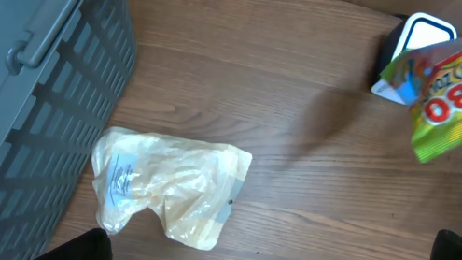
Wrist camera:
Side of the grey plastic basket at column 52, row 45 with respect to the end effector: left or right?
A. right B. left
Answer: B
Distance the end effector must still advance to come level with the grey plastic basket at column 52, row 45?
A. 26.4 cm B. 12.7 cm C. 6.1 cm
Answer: B
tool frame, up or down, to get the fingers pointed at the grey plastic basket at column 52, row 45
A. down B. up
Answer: B
